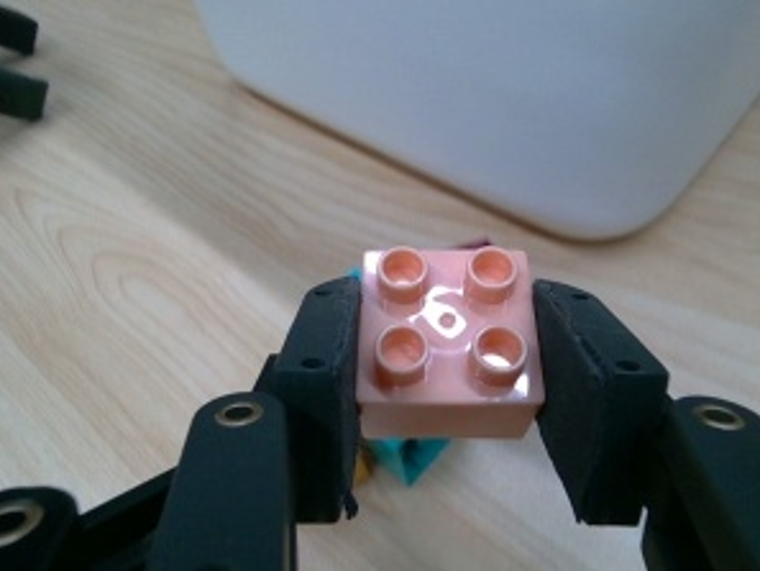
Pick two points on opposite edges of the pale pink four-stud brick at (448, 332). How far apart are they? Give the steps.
Actual size ~ 3.9 cm
Edge pixels: (447, 248), (451, 435)
Size in pixels = sqrt((451 - 447)**2 + (435 - 248)**2) = 187 px
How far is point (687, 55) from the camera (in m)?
0.14
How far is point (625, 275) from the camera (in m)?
0.20
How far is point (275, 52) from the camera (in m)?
0.24
